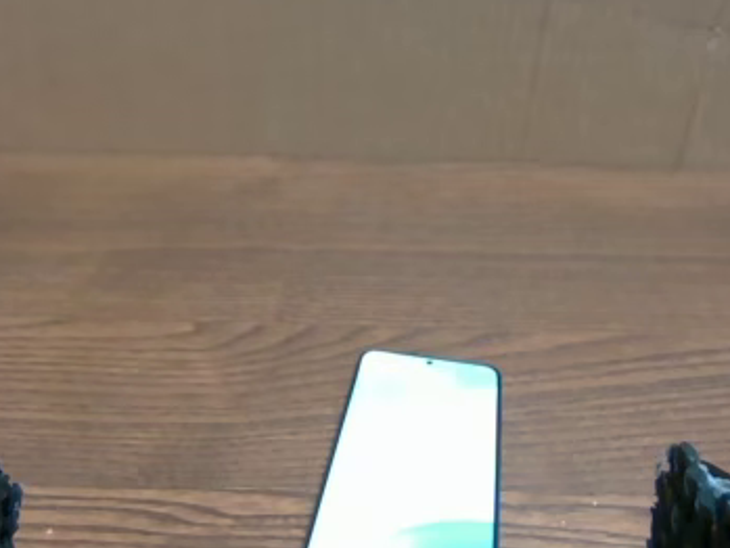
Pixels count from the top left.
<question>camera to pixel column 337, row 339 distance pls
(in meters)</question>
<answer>0.395</answer>
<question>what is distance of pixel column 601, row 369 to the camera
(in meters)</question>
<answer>0.382</answer>
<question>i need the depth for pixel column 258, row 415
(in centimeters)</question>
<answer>34.1</answer>
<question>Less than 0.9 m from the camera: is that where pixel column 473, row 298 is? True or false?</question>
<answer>true</answer>
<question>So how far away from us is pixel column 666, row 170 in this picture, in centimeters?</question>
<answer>62.5</answer>
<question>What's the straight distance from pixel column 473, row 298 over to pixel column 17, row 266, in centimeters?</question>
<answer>30.2</answer>
